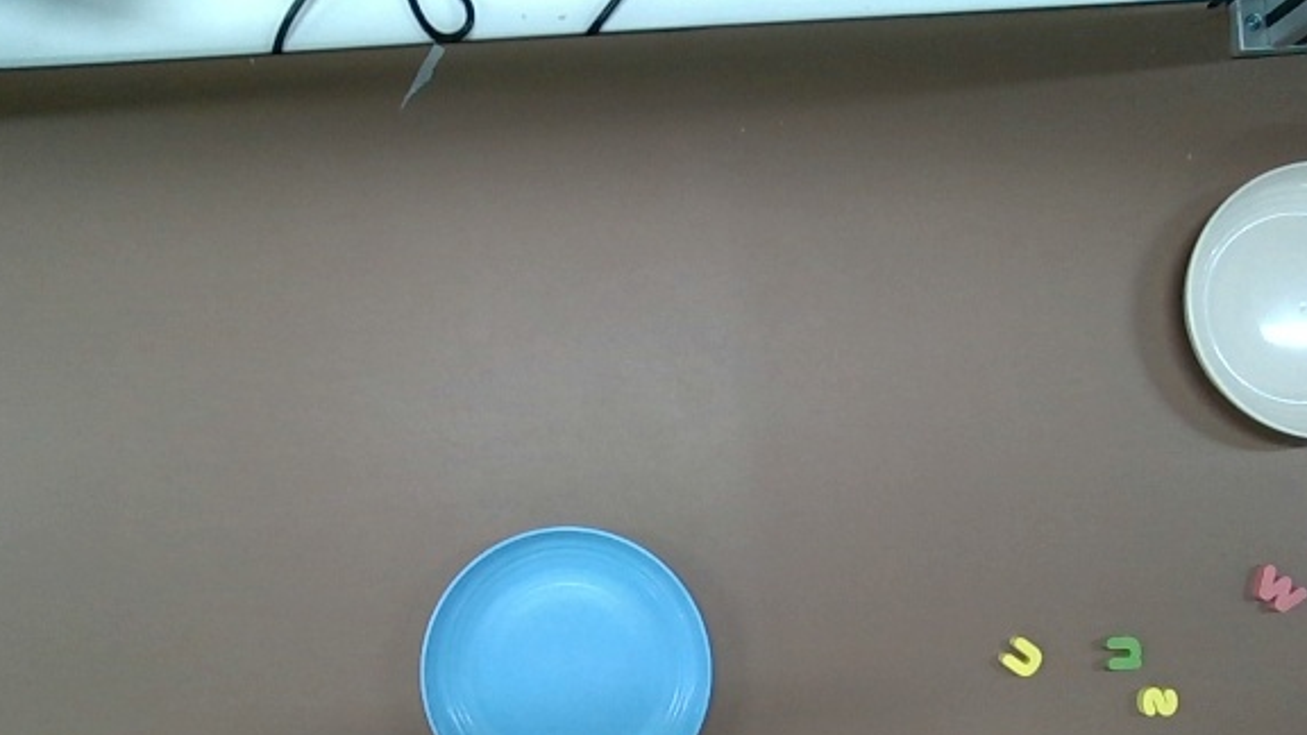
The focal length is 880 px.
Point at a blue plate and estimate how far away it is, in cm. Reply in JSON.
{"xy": [568, 656], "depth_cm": 61.5}
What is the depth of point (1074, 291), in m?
0.632
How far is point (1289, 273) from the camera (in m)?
0.628
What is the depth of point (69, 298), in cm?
62.7
